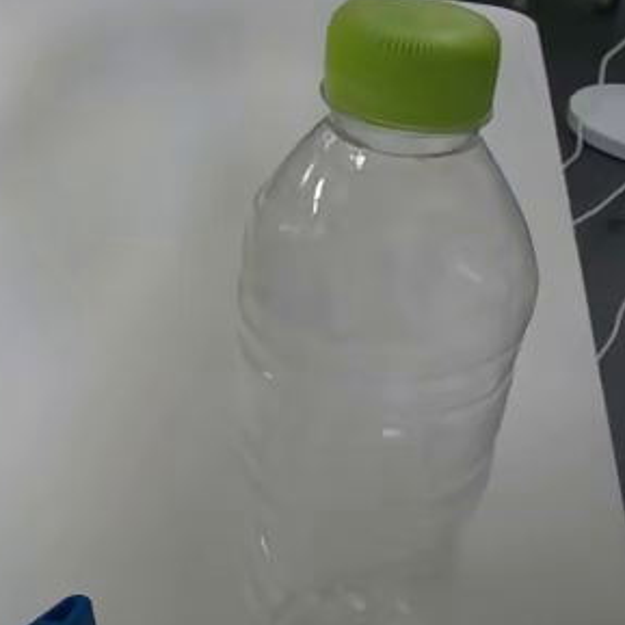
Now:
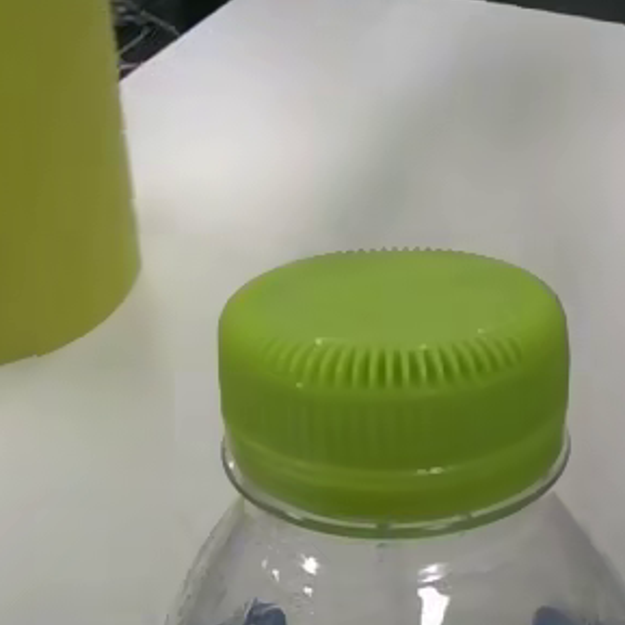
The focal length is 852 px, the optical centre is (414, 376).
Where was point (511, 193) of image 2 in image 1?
[181, 121]
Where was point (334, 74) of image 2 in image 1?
out of view
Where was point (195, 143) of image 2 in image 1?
out of view
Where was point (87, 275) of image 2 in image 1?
out of view
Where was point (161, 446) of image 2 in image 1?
out of view
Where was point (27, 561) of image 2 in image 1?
out of view
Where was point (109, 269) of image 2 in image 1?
out of view
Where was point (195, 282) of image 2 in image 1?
out of view
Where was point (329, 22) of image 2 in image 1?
out of view
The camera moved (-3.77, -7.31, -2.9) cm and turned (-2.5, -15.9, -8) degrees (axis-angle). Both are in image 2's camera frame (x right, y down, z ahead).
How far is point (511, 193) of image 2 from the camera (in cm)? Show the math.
In image 1: (181, 121)
Lens distortion: small
With the camera's turn undone = (181, 121) rotated by (2.5, 15.9, 8) degrees = (460, 75)
Parallax in y = 75 - 193 = -118 px
Pixels from centre = 75 - 376 = -301 px
Depth = (focal length * move down - pixels from centre * move ahead) / parallax = (852 * (-7.31) - (-301) * (-2.9)) / (-118) = (-6228.12 - 872.9) / (-118) = -7101.02 / (-118) = 60.2 cm
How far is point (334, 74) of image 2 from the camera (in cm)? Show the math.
In image 1: out of view, so can't triangulate
Depth by eye ≈ 71.5 cm
